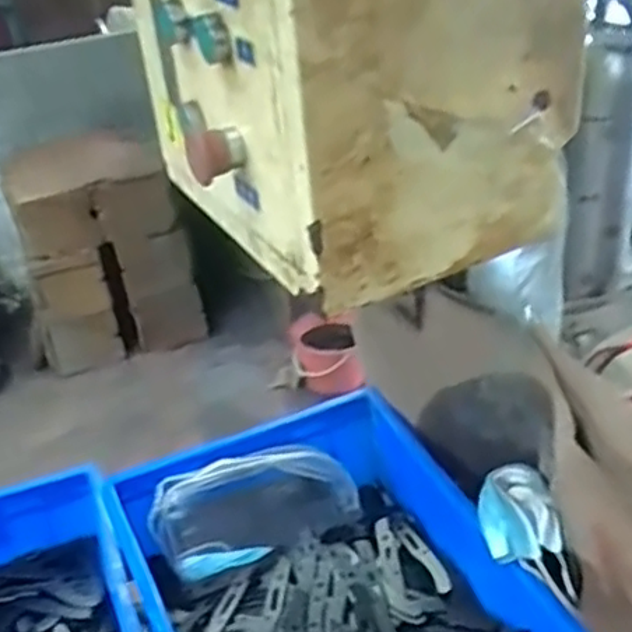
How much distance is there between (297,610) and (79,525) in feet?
0.83

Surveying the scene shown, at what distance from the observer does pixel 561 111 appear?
0.51 meters

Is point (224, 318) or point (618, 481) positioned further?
point (224, 318)

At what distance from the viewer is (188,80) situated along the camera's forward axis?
59.1cm

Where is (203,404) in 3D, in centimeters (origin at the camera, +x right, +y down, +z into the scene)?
(-30.8, 24.3, 215.3)

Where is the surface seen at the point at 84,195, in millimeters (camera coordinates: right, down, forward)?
(-593, -310, 2014)

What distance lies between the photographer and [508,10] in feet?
1.54

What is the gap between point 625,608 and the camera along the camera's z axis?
52.0 cm

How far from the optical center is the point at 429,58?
1.509ft

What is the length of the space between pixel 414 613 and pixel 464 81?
0.46 meters

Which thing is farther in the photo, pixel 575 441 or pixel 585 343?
pixel 585 343

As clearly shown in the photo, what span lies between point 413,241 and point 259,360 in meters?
1.76

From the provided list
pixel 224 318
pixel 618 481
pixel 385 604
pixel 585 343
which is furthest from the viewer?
pixel 224 318

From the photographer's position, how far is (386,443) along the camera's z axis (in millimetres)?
850

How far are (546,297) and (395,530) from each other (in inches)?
12.25

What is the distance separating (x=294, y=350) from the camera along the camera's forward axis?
2188 mm

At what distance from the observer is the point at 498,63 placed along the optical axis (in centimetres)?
48.2

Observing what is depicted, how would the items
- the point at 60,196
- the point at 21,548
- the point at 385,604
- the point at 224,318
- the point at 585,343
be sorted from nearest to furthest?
the point at 585,343 → the point at 385,604 → the point at 21,548 → the point at 60,196 → the point at 224,318

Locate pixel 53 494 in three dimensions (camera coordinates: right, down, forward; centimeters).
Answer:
(-26.6, 18.1, 79.6)

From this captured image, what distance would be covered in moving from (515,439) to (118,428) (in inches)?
63.11

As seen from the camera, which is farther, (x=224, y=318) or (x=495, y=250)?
(x=224, y=318)

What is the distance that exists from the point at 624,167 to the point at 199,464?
0.49m

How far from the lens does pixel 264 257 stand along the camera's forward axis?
1.779 ft
